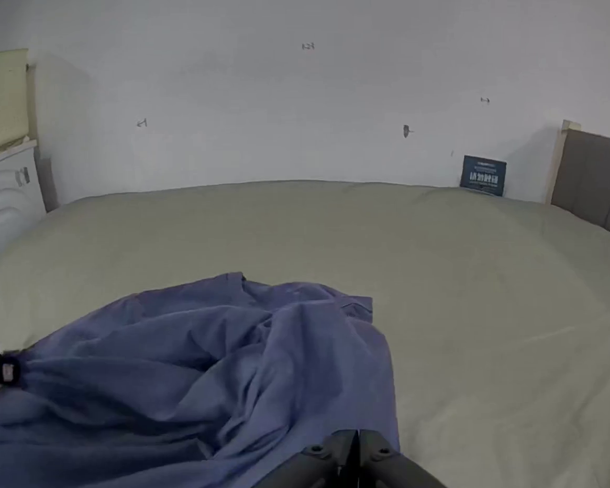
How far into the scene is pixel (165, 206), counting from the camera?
about 81.0 centimeters
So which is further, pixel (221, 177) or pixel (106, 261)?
pixel (221, 177)
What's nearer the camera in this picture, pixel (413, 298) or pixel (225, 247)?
pixel (413, 298)
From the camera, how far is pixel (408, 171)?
about 98.9 centimeters
